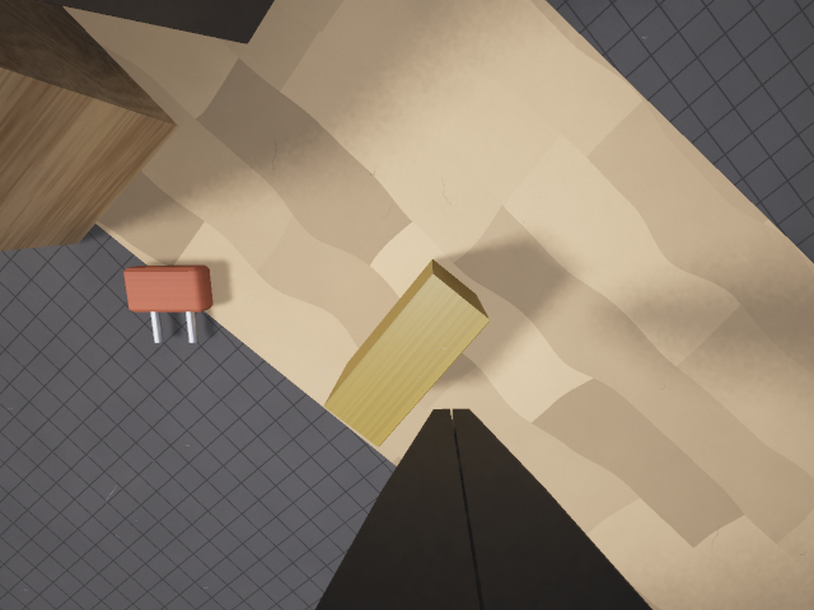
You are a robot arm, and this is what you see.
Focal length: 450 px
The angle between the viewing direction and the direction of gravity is 12 degrees.
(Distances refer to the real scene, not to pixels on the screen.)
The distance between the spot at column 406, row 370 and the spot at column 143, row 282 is 14.4cm.
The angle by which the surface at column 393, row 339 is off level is 0 degrees.
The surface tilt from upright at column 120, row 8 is 0 degrees.
